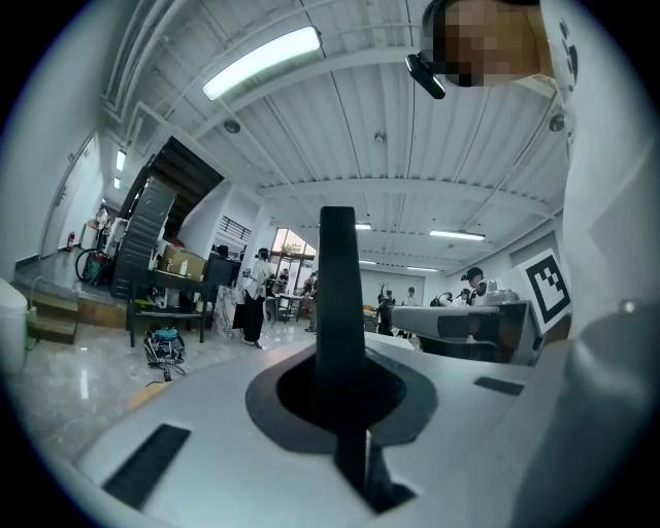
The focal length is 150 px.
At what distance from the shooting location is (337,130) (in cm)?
151.4

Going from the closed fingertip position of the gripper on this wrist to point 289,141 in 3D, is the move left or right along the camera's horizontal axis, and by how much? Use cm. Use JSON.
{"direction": "left", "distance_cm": 59.7}

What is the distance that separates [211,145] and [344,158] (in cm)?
206.4

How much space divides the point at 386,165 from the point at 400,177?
0.32m

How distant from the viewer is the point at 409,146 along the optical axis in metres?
1.50

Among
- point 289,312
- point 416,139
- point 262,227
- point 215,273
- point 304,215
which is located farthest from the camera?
point 289,312

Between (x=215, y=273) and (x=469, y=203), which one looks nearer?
(x=469, y=203)

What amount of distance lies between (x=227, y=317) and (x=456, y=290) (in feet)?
20.03

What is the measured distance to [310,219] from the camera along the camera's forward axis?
401.6cm

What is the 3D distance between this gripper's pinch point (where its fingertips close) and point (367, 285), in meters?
5.15

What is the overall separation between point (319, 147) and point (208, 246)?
7.743 feet

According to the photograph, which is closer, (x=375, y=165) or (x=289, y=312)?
(x=375, y=165)

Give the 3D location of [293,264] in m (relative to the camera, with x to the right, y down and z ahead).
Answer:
(-1.335, 0.122, 5.133)

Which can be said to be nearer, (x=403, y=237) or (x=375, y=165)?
(x=375, y=165)

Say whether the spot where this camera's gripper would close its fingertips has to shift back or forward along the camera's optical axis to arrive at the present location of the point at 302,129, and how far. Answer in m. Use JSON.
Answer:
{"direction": "forward", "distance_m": 1.437}

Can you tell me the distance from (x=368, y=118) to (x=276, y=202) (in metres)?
2.72

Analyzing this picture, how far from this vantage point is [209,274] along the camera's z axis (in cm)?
234.6

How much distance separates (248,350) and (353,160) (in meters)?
3.08

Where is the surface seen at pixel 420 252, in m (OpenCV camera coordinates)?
(2.745, -0.276, 4.549)

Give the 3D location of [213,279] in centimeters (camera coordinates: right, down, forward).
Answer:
(-217.0, 34.9, 242.7)

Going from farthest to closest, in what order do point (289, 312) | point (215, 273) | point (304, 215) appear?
point (289, 312), point (304, 215), point (215, 273)

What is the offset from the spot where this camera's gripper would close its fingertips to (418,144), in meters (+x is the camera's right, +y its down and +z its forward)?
(0.995, -1.427, 1.345)

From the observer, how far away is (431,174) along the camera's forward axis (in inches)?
72.22

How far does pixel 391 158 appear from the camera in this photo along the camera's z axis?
1.75 meters

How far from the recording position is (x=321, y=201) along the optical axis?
312.4cm

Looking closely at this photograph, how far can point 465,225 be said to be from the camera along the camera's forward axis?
8.170 ft

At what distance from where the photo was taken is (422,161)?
1.67 m
